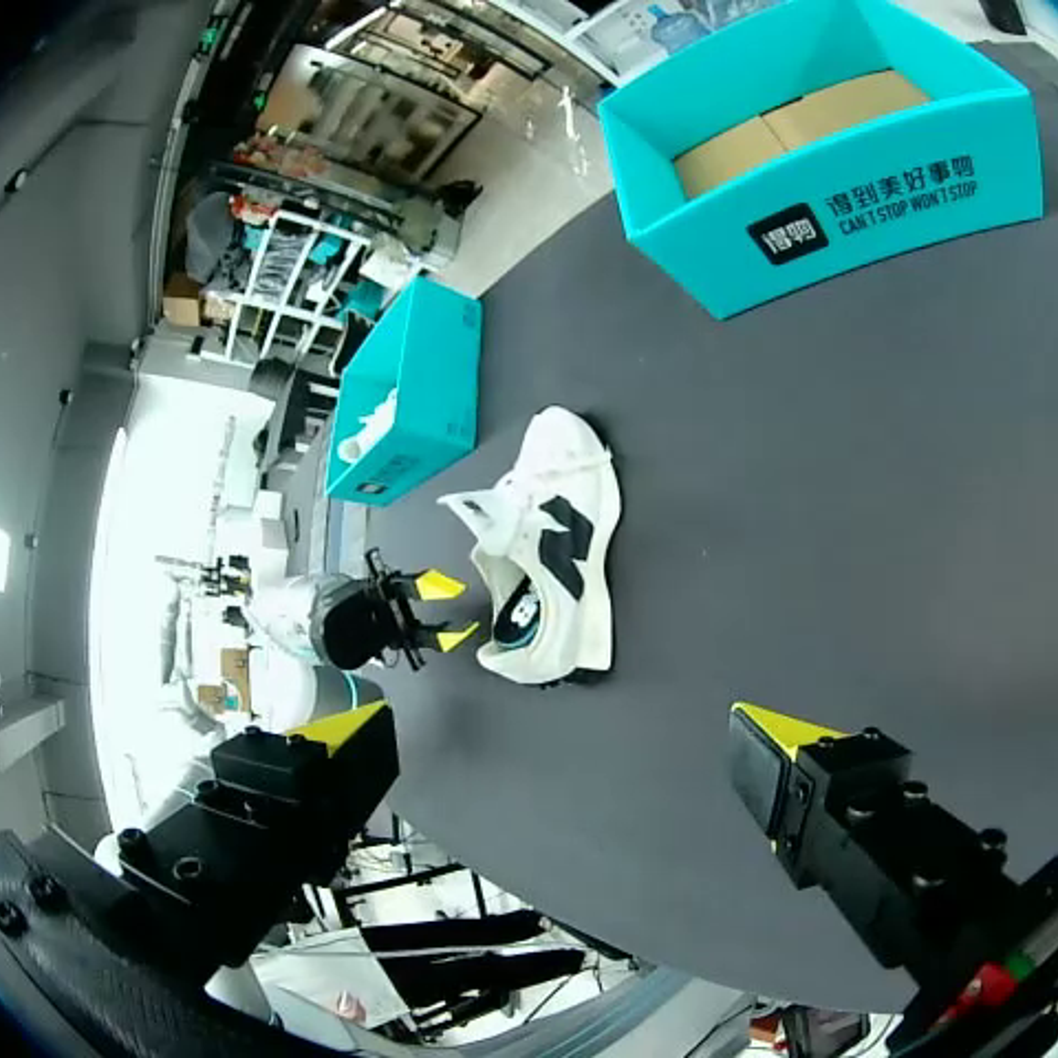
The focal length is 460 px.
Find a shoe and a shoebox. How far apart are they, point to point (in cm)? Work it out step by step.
Shoe: at (545, 523), depth ~ 43.2 cm
Shoebox: at (417, 353), depth ~ 63.6 cm
Offset across the image ~ 33.7 cm
Depth offset = 63.6 - 43.2 = 20.4 cm
Total distance = sqrt(offset across the image**2 + depth offset**2) = sqrt(33.7**2 + 20.4**2) = 39.4 cm
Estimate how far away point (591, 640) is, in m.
0.442
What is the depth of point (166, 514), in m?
3.104
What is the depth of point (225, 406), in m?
3.682
